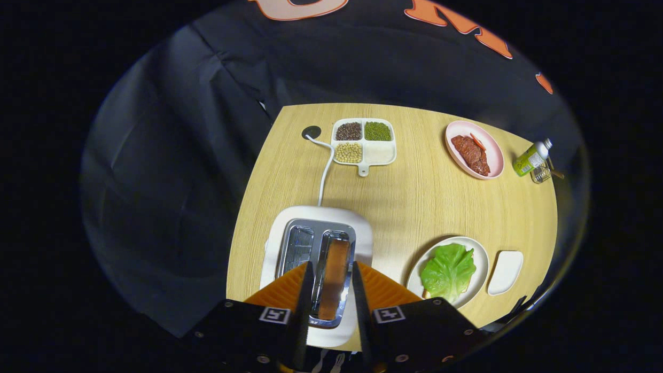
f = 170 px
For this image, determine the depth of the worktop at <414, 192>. Estimated at 14.0 inches.
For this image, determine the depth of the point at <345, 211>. Estimated at 7.9 inches.
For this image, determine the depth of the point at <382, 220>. Estimated at 13.3 inches.
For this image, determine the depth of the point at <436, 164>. Estimated at 14.9 inches.
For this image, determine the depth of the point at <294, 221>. Estimated at 8.1 inches.
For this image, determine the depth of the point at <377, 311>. Estimated at 2.4 inches.
